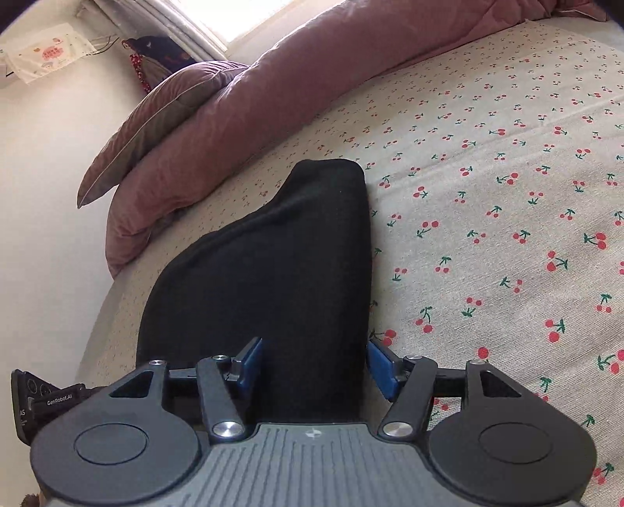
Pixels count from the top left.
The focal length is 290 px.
Say the depth of the spot at pixel (x=131, y=449). Measure in centimeters.
4.3 cm
Find the distance between the spot at pixel (x=507, y=246) and the camera. Measure in centimeters.
15.8 cm
Estimate depth: the spot at pixel (x=147, y=290). Measure in centimeters.
55.0 cm
I'm trying to figure out if the spot at pixel (x=424, y=295) or the spot at pixel (x=554, y=292) is closer to the camera. Which?
the spot at pixel (x=554, y=292)
Tell me the distance from the camera to the spot at pixel (x=380, y=66). Measure in centimeters.
44.3 cm
What's the depth to the spot at pixel (x=143, y=154)? Measure in centimeters.
68.6 cm
I'd like to know the distance between the spot at pixel (x=424, y=295) and the spot at pixel (x=143, y=154). Measure in centimeters.
85.0 cm
